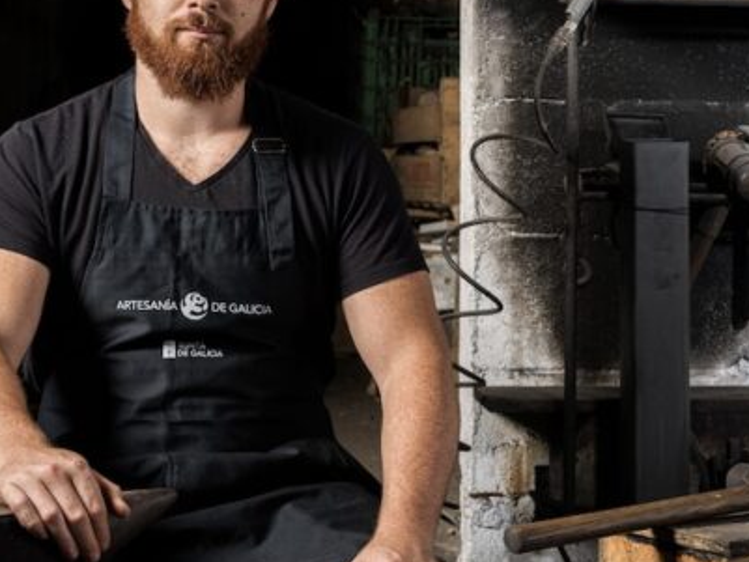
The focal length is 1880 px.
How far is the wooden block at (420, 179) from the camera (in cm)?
889.8
